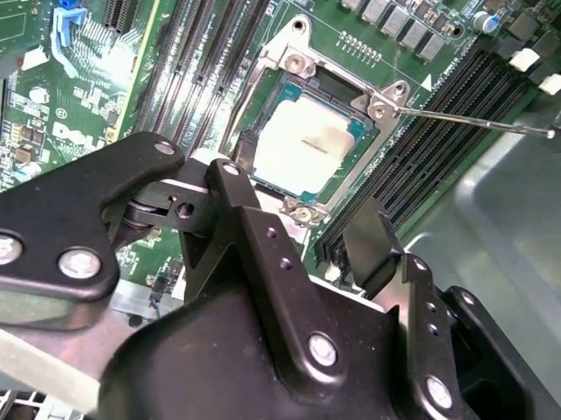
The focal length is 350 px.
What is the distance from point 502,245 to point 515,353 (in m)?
0.078

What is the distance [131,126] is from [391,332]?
0.137 metres

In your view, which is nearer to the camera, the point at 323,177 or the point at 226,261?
the point at 226,261

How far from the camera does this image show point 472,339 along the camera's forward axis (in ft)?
0.330

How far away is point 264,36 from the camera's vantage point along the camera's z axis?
149 mm

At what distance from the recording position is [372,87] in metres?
0.162

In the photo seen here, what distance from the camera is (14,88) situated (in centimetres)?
15.9

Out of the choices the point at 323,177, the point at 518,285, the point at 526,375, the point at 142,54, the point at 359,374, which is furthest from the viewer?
the point at 323,177

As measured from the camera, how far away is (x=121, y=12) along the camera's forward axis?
0.135 m

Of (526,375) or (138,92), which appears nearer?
(526,375)

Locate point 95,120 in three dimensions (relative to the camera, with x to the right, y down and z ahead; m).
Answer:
(-0.091, -0.043, 0.169)

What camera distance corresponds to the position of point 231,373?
57 mm

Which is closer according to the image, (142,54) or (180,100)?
(142,54)

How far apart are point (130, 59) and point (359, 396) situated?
0.159m

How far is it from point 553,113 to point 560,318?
0.314 ft

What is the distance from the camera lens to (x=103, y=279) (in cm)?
5.9

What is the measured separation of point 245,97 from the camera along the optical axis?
0.163 meters

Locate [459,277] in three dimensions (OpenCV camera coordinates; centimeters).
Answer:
(9.1, 3.5, 17.4)

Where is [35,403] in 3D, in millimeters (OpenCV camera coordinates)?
(-151, 121, 212)

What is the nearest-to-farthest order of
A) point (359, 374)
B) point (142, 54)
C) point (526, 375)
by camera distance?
1. point (359, 374)
2. point (526, 375)
3. point (142, 54)

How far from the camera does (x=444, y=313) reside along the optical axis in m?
0.094

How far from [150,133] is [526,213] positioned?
16.3 cm

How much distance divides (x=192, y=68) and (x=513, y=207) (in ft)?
0.536
